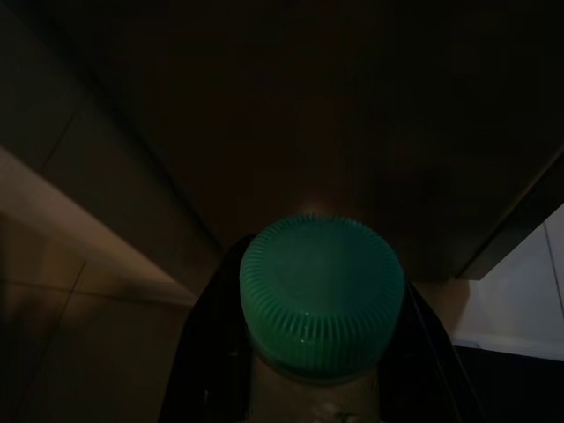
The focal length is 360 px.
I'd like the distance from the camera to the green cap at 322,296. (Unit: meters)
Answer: 0.067 m, roughly.
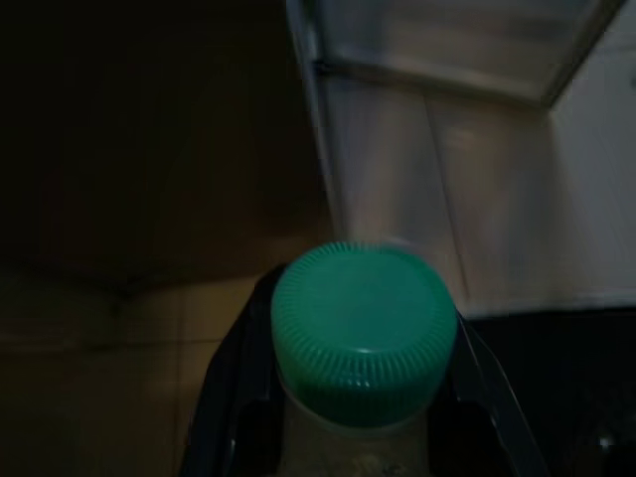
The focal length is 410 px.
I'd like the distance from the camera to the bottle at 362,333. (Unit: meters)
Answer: 0.063 m, roughly.
